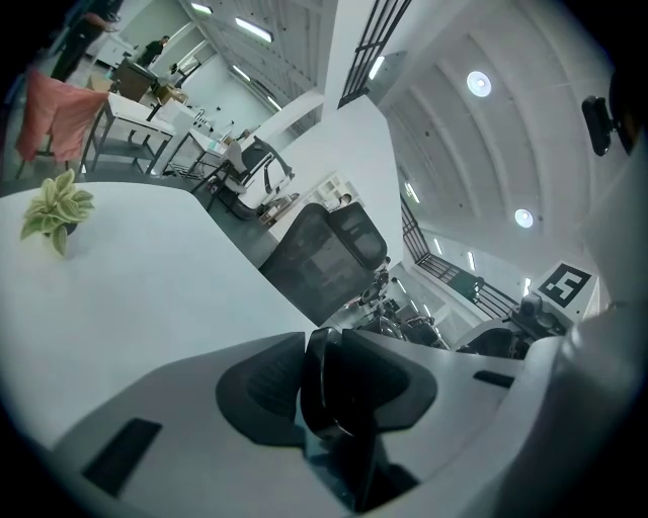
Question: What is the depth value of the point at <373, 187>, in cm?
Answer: Approx. 324.8cm

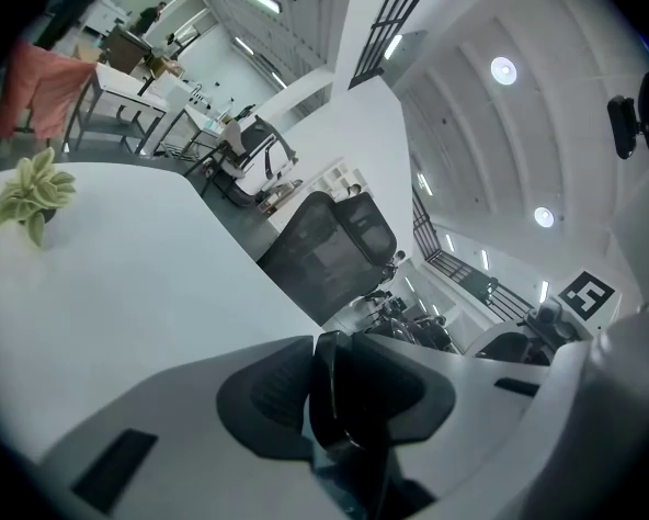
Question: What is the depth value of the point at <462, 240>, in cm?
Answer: Approx. 596.4cm

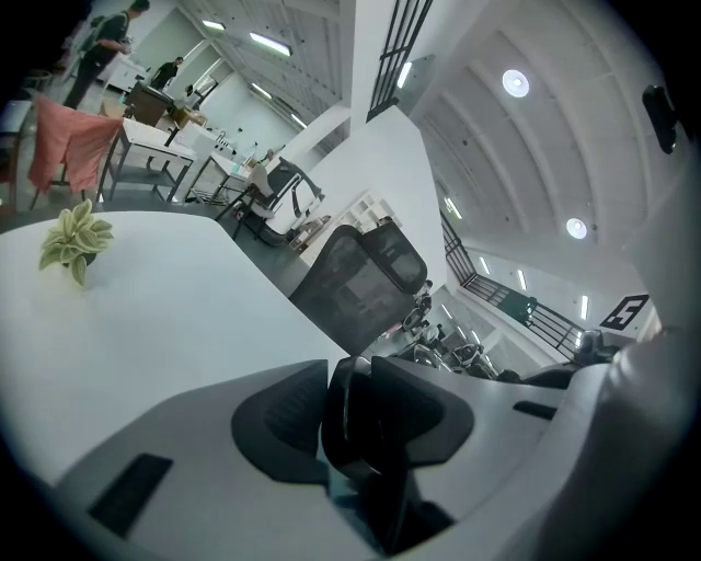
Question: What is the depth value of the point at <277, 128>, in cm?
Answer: Approx. 472.7cm

